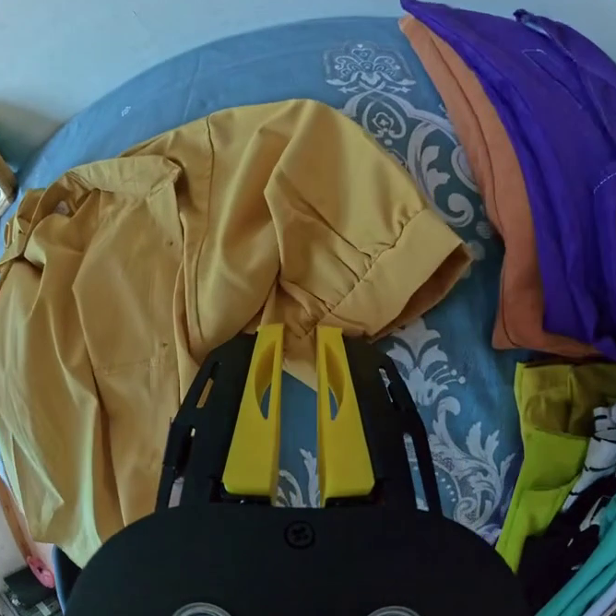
Prompt: Is pixel 210,555 less than 2 centimetres out from the lens? (Y/N)
Response: N

Prompt: is pixel 91,330 further away than 10 centimetres from cam
(Y/N)
Response: Y

Prompt: Which is closest to the camera between pixel 490,200 and pixel 398,124?
Response: Pixel 490,200

Prompt: How far back from the lens is pixel 110,199 in cm? A rough figure will do. Say it as you would aloud.
Response: Twenty-eight centimetres

Prompt: At what distance from the camera does pixel 74,266 appear in cm? A rough figure will do. Say it as you would aloud.
Response: Twenty-seven centimetres

